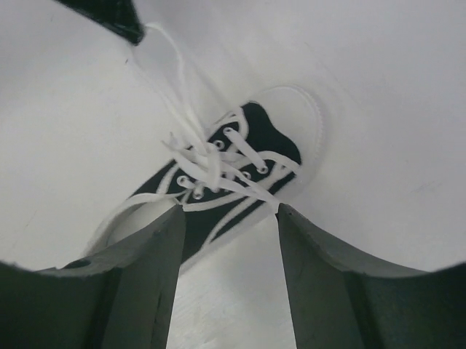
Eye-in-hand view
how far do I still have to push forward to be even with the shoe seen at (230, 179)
0.063 m
